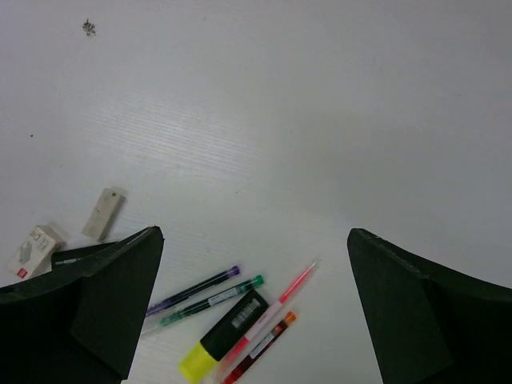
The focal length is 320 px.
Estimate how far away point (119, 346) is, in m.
0.11
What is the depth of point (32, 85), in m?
0.37
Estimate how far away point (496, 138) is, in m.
0.33
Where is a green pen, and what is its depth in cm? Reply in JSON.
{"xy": [212, 300], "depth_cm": 31.4}
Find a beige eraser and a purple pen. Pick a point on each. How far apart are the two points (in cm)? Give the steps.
Beige eraser: at (104, 214), depth ≈ 33.0 cm
Purple pen: at (196, 290), depth ≈ 31.8 cm
Gap in the image plane ≈ 12.5 cm
Depth gap = 33.0 - 31.8 = 1.2 cm
Total distance = sqrt(gap in the image plane^2 + depth gap^2) = sqrt(12.5^2 + 1.2^2) = 12.6 cm
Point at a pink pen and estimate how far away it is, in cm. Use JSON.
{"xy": [284, 300], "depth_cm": 31.4}
